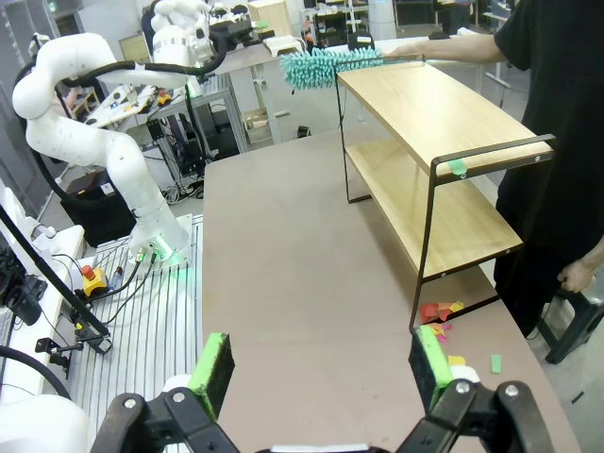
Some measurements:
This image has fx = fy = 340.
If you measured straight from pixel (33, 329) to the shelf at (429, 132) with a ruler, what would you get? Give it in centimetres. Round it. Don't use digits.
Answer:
one hundred thirteen centimetres
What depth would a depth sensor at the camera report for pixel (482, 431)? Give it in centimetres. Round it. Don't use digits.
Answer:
eight centimetres
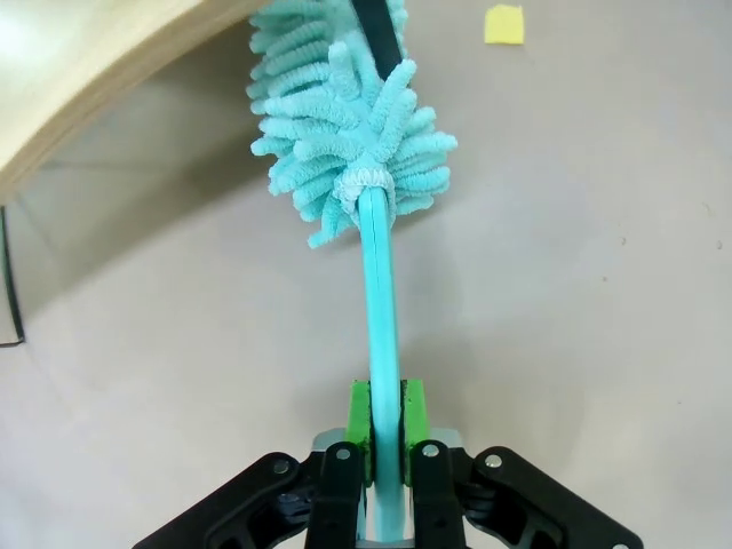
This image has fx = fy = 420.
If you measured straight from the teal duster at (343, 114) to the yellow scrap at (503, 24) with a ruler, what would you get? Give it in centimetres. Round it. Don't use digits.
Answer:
sixteen centimetres
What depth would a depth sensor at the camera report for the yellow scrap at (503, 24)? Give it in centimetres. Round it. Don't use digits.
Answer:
twenty-one centimetres
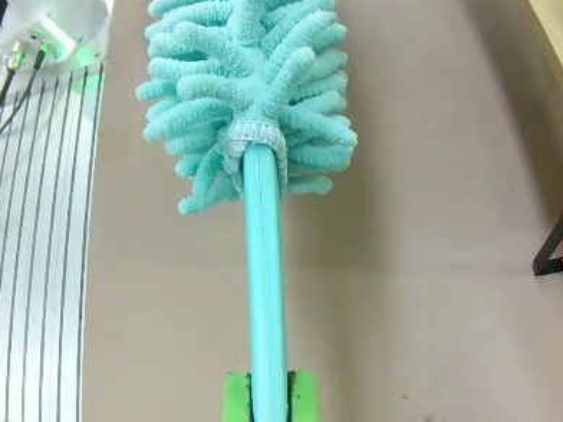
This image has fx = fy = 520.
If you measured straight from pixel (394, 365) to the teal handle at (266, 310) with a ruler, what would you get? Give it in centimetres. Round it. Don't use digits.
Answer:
twenty-six centimetres
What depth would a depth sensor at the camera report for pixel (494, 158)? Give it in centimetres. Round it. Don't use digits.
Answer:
forty centimetres
